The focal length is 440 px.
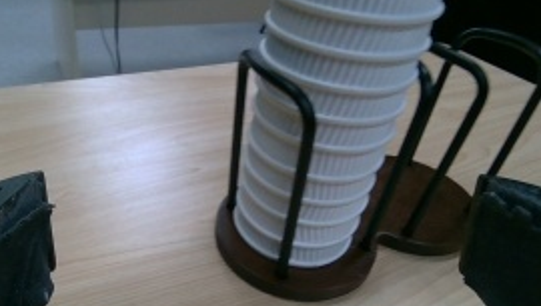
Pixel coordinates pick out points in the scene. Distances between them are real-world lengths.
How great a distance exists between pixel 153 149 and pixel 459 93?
1.282 ft

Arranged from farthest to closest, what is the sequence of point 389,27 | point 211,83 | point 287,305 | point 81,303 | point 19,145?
point 211,83 → point 19,145 → point 287,305 → point 81,303 → point 389,27

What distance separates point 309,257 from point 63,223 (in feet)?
0.531

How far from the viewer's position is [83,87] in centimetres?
43.1

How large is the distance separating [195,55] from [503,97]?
187.0cm

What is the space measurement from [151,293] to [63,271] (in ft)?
0.182

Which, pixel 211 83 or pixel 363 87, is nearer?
pixel 363 87

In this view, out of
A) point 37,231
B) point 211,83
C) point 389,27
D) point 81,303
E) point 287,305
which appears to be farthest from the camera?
point 211,83

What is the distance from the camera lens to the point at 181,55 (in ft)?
7.336

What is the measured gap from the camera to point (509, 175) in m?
0.420

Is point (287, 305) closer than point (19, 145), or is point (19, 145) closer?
point (287, 305)

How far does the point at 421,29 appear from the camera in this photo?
0.200m

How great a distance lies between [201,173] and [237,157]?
3.08 inches

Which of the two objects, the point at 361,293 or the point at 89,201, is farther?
the point at 89,201

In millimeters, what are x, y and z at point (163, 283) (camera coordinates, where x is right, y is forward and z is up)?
(-64, 247, -77)

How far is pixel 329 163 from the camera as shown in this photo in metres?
0.223

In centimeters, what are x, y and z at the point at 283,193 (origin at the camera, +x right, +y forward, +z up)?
(0.6, 23.8, -2.2)

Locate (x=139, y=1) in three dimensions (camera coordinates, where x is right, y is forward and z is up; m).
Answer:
(-0.453, 1.478, 0.523)

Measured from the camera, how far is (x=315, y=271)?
0.866 feet

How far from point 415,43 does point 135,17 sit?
1470 millimetres

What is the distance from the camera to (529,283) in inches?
3.19

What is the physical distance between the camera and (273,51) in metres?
0.215

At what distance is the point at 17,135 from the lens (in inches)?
13.54
